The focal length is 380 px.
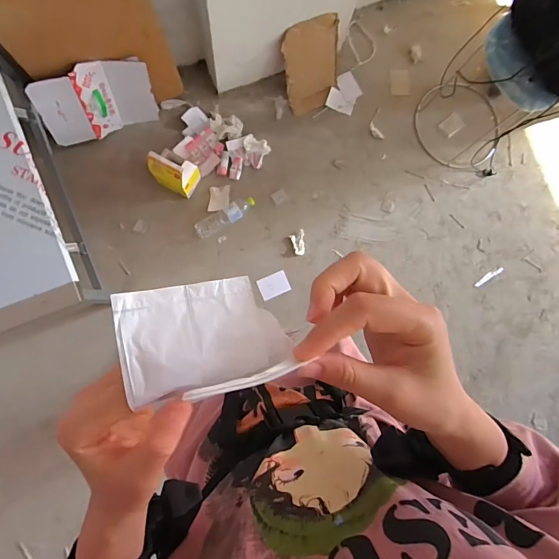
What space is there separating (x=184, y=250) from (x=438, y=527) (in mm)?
1355

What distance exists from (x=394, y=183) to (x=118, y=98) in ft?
3.586

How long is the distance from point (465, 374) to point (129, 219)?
154.4cm

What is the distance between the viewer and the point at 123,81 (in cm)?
130.9

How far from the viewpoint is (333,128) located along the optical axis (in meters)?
1.575

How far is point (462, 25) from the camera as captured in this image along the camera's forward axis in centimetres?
162.3

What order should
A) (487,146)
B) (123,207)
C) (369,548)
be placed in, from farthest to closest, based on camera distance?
(487,146)
(123,207)
(369,548)

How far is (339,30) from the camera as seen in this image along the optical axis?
1.407 metres

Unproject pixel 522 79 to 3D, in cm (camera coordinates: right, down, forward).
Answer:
(68.1, -56.2, 107.5)

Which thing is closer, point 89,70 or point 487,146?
point 89,70

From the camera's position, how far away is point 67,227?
1.172 meters

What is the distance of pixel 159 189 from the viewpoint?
146.7cm

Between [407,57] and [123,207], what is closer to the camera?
[123,207]

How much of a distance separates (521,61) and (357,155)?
2.064ft

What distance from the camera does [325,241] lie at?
154.3 cm

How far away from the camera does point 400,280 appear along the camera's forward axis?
1.603 metres

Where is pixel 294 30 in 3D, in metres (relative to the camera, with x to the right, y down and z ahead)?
(0.051, -0.860, 1.322)

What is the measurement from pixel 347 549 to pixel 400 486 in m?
0.057

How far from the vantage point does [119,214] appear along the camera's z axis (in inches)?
56.65

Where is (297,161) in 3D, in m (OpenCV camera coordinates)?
(0.073, -0.476, 1.549)

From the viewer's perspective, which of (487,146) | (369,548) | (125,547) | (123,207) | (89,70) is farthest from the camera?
(487,146)

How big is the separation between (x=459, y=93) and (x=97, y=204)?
1.549 meters

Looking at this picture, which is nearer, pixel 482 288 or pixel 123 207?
pixel 123 207
